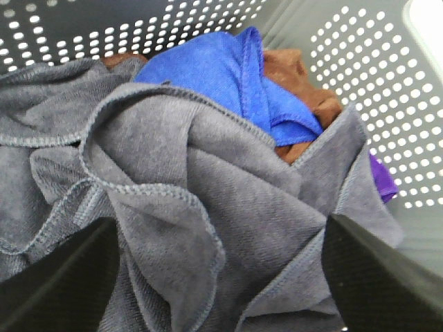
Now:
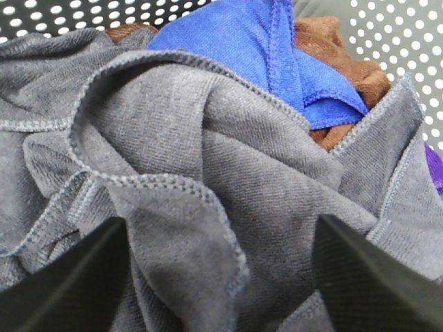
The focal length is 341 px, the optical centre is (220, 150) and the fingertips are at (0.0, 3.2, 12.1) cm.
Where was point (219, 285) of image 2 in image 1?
[202, 269]
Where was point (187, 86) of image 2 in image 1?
[175, 114]
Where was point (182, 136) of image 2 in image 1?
[171, 153]
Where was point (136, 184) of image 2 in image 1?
[136, 192]
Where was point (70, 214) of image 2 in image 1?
[76, 217]
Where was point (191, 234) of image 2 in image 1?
[178, 231]
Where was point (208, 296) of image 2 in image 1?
[192, 279]
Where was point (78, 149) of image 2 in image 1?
[88, 164]
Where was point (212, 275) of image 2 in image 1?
[196, 263]
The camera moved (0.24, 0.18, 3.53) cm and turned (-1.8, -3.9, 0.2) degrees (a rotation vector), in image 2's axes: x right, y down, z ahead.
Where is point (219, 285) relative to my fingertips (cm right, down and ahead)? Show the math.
In image 1: (202, 269)
Lens distortion: small
Corrected for the turn = (202, 269) rotated by (1.8, 3.9, -0.2) degrees = (226, 257)
Disparity in y = 257 - 285 = -28 px
Pixels from centre = 257 - 150 = 107 px
Depth = (focal length × move down - pixels from centre × move ahead) / disparity = (341 × 0.18 - 107 × 3.53) / (-28) = (61.38 - 377.71) / (-28) = -316.33 / (-28) = 11.3 cm
Right of the camera = (x - centre x) × depth / focal length = (219 - 220) × 11.3 / 341 = 0.0 cm
Down from the camera = (y - centre y) × depth / focal length = (285 - 150) × 11.3 / 341 = 4.5 cm
Offset = (right, down, depth) - fingertips = (0.0, 4.5, 11.3) - (0.0, 3.2, 12.1) = (0.0, 1.3, -0.8) cm
Would the fingertips close on that exact spot? yes
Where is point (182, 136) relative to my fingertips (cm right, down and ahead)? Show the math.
In image 1: (171, 153)
Lens distortion: small
Corrected for the turn = (171, 153) rotated by (1.8, 3.9, -0.2) degrees = (194, 142)
Disparity in x = 194 - 182 = 12 px
Pixels from centre = 194 - 220 = -26 px
Depth = (focal length × move right - pixels from centre × move ahead) / disparity = (341 × 0.24 - (-26) × 3.53) / 12 = (81.84 - (-91.78)) / 12 = 173.62 / 12 = 14.5 cm
Right of the camera = (x - centre x) × depth / focal length = (182 - 220) × 14.5 / 341 = -1.6 cm
Down from the camera = (y - centre y) × depth / focal length = (136 - 150) × 14.5 / 341 = -0.6 cm
Offset = (right, down, depth) - fingertips = (-1.6, -0.6, 14.5) - (0.0, 3.2, 12.1) = (-1.6, -3.8, 2.4) cm
Would the fingertips close on that exact spot? no
